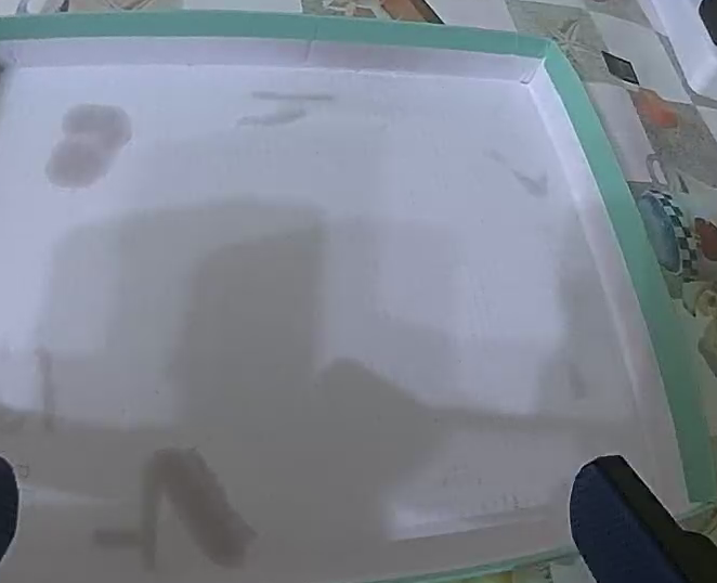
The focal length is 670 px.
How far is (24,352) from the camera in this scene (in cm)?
20.5

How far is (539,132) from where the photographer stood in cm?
30.8

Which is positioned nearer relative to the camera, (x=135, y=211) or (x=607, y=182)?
(x=135, y=211)

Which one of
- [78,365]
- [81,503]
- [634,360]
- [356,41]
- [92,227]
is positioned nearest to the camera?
[81,503]

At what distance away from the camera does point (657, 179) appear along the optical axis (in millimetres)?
320

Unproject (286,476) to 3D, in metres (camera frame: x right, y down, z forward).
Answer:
(-0.022, 0.060, 0.208)

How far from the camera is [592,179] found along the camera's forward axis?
0.943 feet

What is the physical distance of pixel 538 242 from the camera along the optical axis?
0.907 feet

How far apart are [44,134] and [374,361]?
0.162 metres

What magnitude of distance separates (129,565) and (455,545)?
10.5 cm

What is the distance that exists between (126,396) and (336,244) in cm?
9.7

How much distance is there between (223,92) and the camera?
277 millimetres

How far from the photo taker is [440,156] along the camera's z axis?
0.286 m

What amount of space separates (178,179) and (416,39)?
0.425 ft

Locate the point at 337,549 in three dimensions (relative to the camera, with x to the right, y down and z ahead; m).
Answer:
(-0.005, 0.082, 0.200)

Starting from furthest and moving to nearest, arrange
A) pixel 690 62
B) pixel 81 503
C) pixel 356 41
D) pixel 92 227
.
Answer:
pixel 690 62
pixel 356 41
pixel 92 227
pixel 81 503

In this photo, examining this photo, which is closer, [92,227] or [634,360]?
[92,227]

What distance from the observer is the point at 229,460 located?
206 mm

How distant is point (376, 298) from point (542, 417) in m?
0.076

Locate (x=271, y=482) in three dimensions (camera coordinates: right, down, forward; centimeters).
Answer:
(-2.7, 6.1, 20.6)

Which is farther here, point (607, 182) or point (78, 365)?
point (607, 182)

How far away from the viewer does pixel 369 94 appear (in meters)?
0.295
